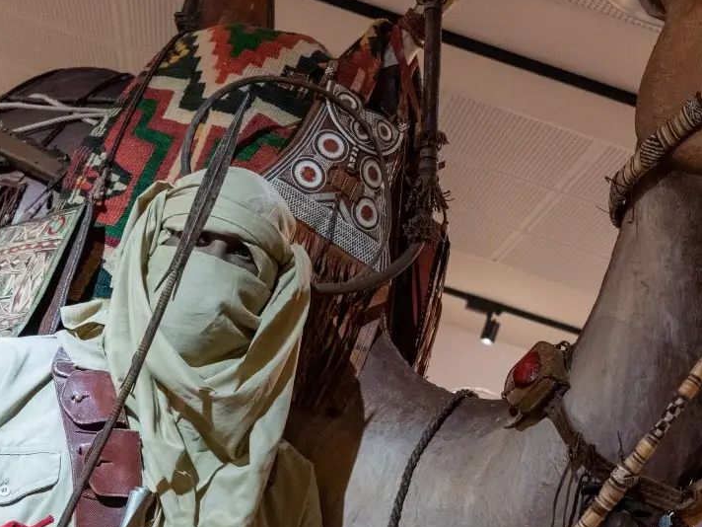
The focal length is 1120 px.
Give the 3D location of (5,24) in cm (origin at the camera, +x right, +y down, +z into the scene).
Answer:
(-143, -99, 478)

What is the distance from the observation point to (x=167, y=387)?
1.33 metres

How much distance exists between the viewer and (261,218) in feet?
4.65

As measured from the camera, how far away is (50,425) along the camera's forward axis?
1.42m

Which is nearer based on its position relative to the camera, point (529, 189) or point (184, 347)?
point (184, 347)

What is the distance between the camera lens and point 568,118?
4099mm

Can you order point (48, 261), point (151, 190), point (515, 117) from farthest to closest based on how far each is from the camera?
point (515, 117) → point (48, 261) → point (151, 190)

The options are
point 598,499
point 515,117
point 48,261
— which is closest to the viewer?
point 598,499

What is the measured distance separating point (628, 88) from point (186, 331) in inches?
112

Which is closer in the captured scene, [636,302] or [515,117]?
[636,302]

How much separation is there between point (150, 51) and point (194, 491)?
363cm

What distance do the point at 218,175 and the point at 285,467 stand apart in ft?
1.34

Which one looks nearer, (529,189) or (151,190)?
(151,190)

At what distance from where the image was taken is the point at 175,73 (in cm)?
210

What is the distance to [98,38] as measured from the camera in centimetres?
469

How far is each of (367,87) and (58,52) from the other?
3.33m

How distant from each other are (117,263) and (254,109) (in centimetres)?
54

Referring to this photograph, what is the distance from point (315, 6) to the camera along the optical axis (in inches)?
155

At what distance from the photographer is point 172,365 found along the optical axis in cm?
132

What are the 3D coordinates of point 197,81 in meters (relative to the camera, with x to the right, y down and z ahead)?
(-0.27, -0.33, 2.04)

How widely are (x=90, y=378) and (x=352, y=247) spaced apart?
0.50 meters

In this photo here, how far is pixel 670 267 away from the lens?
133 cm

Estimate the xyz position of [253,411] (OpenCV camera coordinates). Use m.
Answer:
(-0.12, 0.18, 1.36)
